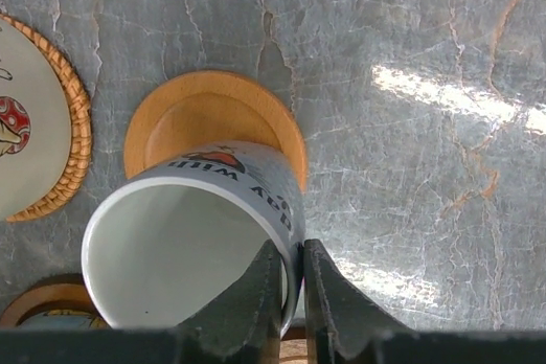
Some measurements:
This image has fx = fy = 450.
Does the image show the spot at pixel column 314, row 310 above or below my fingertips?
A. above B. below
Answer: B
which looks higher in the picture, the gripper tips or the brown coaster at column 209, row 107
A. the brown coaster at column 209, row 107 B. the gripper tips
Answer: A
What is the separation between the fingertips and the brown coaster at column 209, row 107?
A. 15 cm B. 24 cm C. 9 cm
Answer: C
